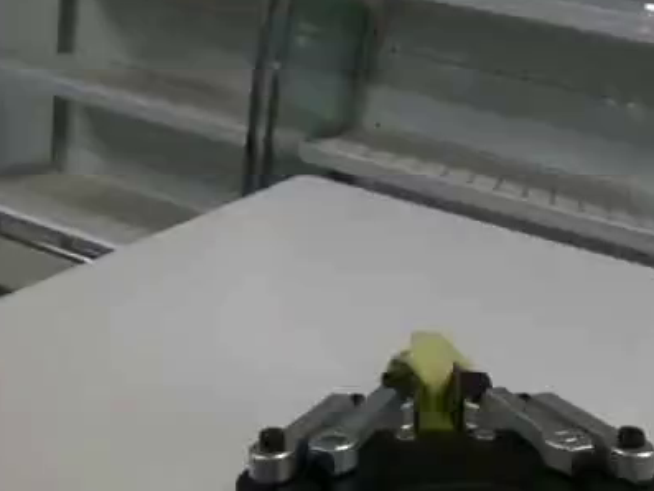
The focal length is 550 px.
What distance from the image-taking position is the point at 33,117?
6.015 ft

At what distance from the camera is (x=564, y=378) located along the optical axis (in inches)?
13.46

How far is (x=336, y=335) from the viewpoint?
356 millimetres

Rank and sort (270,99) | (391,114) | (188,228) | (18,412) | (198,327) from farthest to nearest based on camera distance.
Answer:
(391,114) > (270,99) > (188,228) > (198,327) > (18,412)

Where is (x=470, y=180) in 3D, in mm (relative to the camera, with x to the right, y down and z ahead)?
(301, -136, 1110)

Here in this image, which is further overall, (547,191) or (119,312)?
(547,191)

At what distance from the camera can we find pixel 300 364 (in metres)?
0.320

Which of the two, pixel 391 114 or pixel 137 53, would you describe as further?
pixel 137 53

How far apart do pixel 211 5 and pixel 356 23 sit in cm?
44.7

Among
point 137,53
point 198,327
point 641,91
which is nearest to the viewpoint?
point 198,327

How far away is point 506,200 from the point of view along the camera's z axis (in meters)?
1.031

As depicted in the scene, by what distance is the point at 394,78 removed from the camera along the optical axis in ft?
4.647

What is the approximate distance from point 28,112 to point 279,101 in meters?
1.137

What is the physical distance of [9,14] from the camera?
1.673 meters

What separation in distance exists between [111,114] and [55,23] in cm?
28.2

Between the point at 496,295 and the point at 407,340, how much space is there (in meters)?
0.126

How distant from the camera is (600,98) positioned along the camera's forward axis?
124.5cm

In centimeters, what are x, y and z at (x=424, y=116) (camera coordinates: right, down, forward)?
(25.9, -34.1, 141.4)

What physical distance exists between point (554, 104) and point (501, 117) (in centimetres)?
13.3

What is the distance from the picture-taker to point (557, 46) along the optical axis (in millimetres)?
1251

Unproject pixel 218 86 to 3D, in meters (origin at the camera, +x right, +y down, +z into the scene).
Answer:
(-0.298, -0.447, 1.587)

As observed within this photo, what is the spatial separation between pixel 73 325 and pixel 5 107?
5.734 feet

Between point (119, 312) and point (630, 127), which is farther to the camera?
point (630, 127)
